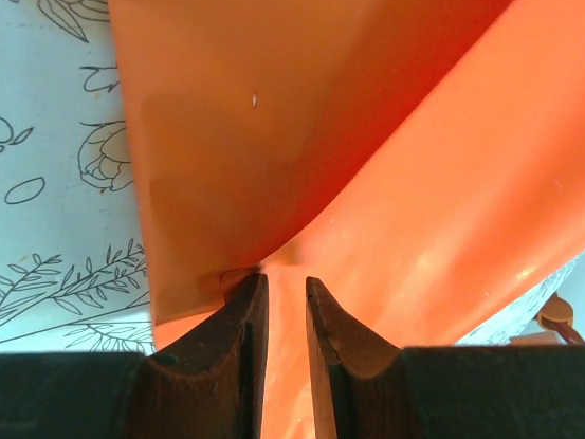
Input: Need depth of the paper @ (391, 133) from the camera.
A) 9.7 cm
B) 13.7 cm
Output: B)
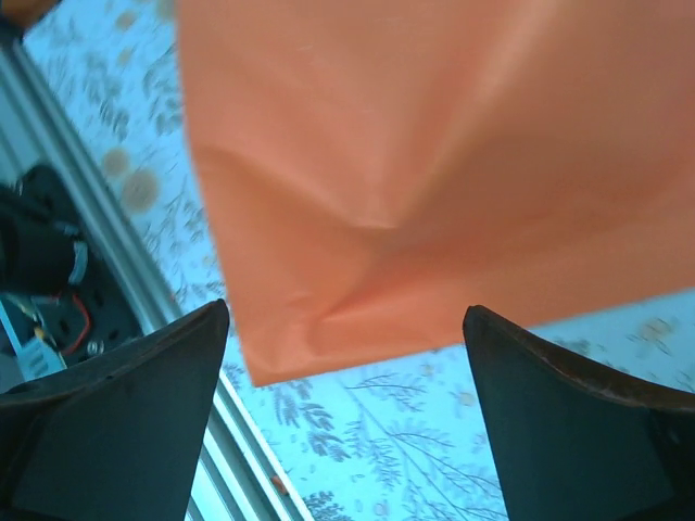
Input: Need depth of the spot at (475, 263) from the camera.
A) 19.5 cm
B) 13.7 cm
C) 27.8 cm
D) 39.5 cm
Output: C)
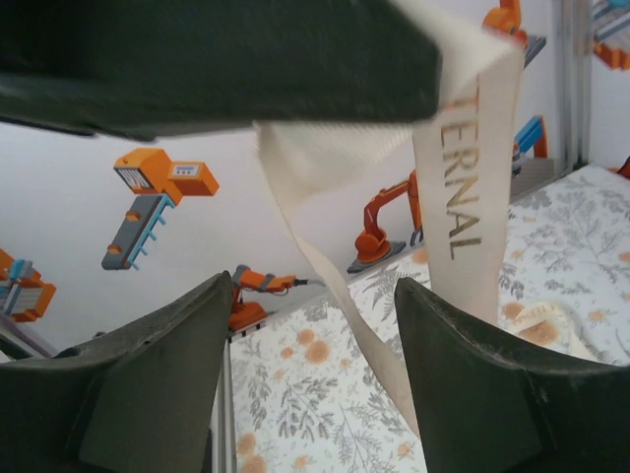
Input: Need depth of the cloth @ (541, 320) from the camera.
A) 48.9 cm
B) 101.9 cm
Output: A)
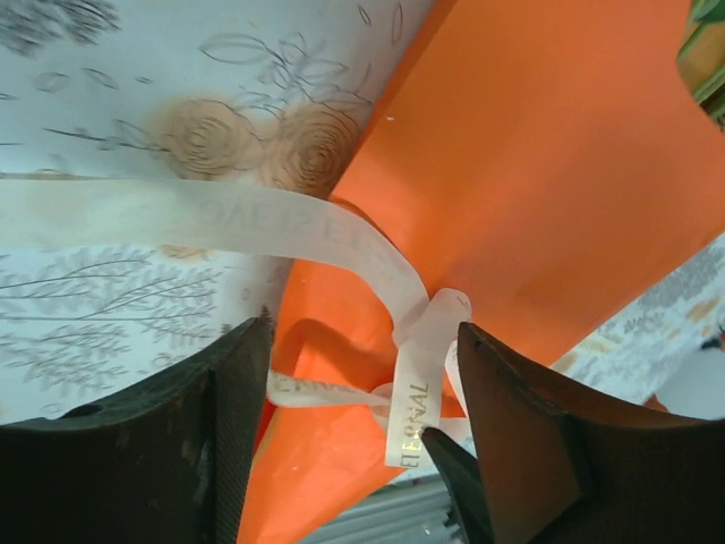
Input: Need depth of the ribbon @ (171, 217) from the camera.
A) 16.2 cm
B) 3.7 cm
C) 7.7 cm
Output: A)
